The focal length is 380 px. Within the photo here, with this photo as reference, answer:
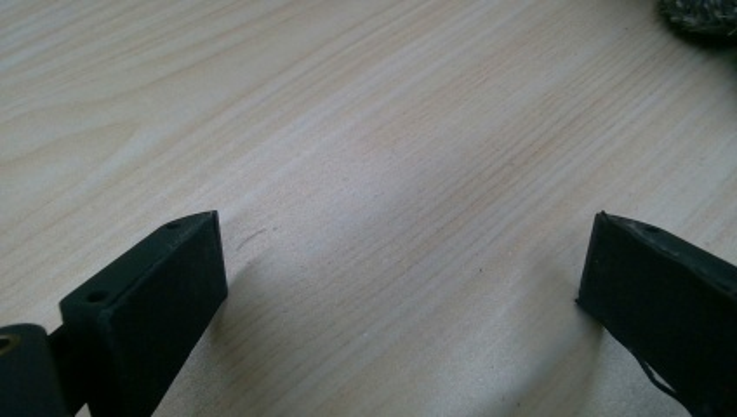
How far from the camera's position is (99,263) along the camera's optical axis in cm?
10.2

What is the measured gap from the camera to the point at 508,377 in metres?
0.089

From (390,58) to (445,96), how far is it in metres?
0.026

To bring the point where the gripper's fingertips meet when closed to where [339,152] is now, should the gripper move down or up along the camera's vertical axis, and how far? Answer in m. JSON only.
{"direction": "up", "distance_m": 0.024}

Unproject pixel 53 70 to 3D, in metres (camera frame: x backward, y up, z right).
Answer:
(-0.135, 0.050, -0.113)

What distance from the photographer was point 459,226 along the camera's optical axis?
0.106m

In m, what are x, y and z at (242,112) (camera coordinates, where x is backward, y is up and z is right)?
(-0.125, 0.032, -0.041)

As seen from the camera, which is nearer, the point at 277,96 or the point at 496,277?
the point at 496,277

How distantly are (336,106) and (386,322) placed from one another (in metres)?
0.071

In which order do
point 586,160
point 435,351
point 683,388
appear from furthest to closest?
point 586,160
point 435,351
point 683,388

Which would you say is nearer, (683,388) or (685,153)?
(683,388)

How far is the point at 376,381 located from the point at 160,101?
11.3 centimetres

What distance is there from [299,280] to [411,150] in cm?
5.2

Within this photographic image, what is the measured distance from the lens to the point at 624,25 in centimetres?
14.3

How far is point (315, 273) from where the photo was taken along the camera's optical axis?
0.100 metres

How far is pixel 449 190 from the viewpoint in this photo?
11.1 centimetres

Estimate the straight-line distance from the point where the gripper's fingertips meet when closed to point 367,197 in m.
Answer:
0.014

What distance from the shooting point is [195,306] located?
0.075 metres

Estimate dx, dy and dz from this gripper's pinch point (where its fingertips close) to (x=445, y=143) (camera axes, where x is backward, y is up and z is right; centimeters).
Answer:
(-0.6, 2.7, 1.4)

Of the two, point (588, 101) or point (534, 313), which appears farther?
point (588, 101)

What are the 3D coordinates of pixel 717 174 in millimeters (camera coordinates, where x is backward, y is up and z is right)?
(-113, 10, 106)

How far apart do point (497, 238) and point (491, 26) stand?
8.7cm

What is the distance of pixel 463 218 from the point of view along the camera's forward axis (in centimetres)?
10.7

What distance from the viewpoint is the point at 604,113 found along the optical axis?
0.405ft

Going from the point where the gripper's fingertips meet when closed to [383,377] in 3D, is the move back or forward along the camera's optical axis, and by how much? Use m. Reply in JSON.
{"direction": "back", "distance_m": 0.024}

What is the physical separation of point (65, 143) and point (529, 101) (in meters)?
0.153

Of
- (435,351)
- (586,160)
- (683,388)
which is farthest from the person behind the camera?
(586,160)
